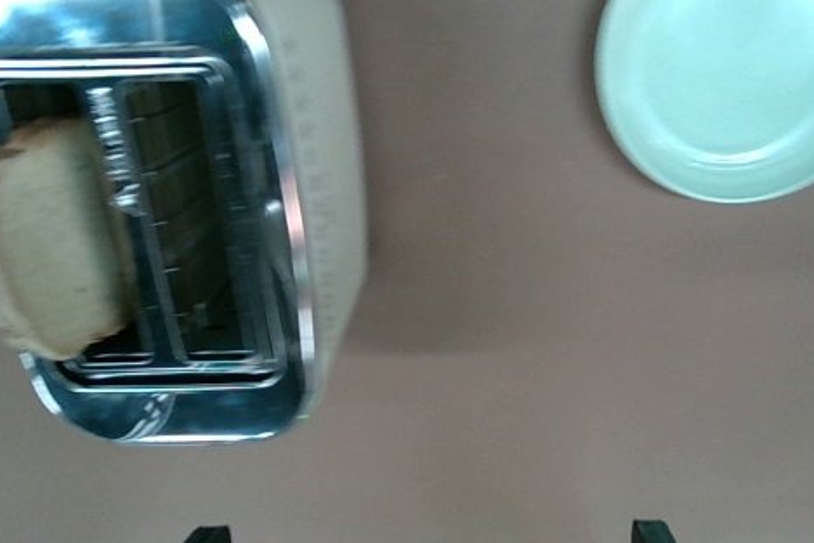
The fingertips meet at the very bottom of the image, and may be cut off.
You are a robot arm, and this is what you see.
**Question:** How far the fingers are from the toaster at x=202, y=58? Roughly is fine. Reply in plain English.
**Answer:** The gap from the gripper tips to the toaster at x=202, y=58 is around 22 cm.

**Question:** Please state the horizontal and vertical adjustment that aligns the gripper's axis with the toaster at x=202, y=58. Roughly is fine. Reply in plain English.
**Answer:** The in-plane displacement from the gripper axis to the toaster at x=202, y=58 amounts to 10 cm to the left and 15 cm up.

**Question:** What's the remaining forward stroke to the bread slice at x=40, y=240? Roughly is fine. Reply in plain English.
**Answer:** The bread slice at x=40, y=240 lies ahead of the gripper tips, along the gripper axis, by 13 cm.

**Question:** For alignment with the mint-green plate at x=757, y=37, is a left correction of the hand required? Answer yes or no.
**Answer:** no

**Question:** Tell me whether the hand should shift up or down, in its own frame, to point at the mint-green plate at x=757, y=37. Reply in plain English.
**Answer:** In the gripper's frame, pointing straight at the mint-green plate at x=757, y=37 requires the gripper to move up.

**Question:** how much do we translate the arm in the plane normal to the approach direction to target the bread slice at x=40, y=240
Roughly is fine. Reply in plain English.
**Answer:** Lining the jaws up with the bread slice at x=40, y=240 requires a translation of 18 cm to the left and 7 cm up.

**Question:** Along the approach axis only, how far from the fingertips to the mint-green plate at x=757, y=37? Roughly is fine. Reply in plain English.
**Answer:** Measured along the approach axis, the fingertips are short of the mint-green plate at x=757, y=37 by 30 cm.

